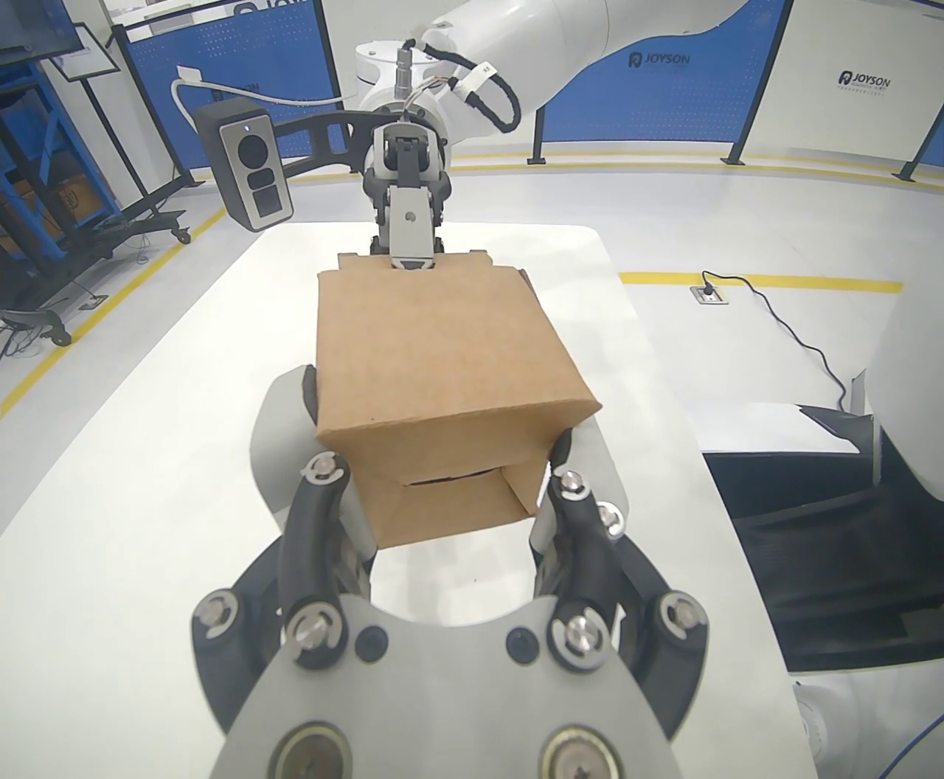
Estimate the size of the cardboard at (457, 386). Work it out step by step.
Physical size ≈ 12.9 cm
Edges: (455, 255), (461, 531)
Size in pixels = √((461 − 455)² + (531 − 255)²) = 276 px
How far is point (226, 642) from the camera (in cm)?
6.5
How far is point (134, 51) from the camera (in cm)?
223.4
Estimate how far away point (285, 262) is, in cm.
55.4
